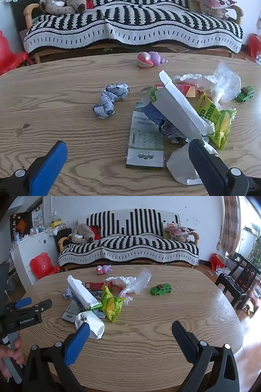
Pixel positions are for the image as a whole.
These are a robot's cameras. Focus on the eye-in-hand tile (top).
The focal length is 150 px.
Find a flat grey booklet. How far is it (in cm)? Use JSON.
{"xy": [145, 143], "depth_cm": 22.9}
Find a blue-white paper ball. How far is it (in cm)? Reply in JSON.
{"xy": [110, 99], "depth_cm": 29.4}
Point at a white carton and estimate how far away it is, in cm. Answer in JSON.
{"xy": [177, 108], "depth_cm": 18.8}
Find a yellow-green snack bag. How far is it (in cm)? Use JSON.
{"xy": [219, 120], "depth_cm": 21.0}
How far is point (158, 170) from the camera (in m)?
0.205
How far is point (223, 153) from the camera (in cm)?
21.3
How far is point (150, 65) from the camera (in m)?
0.391
